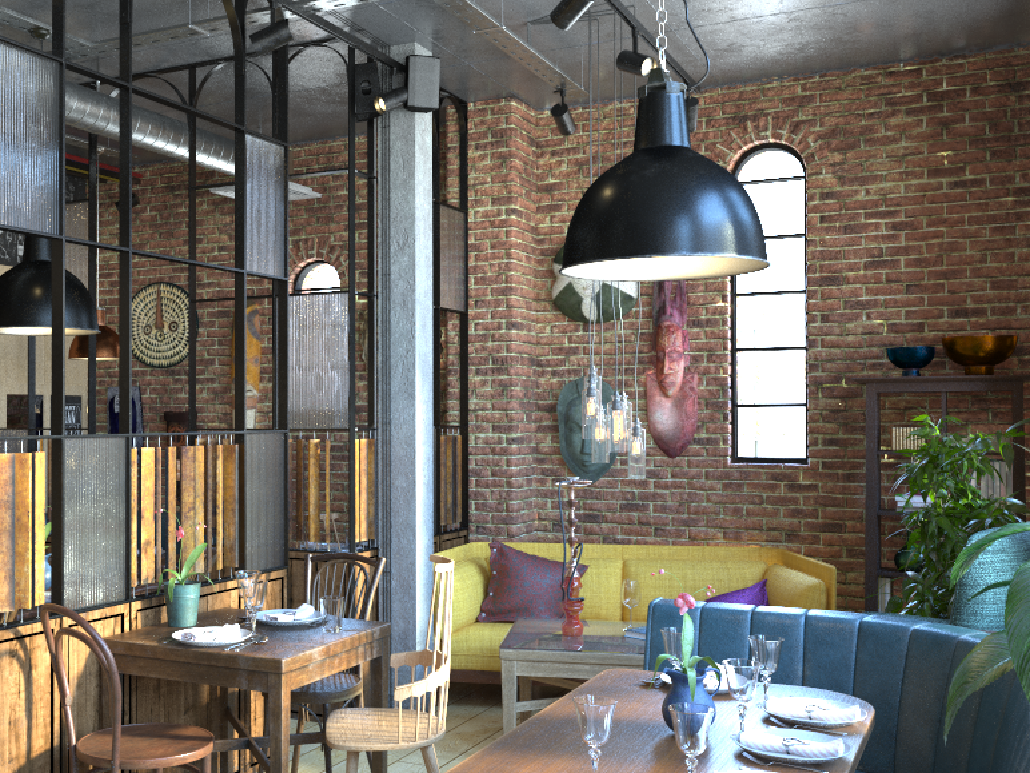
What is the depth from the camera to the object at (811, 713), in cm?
321.4
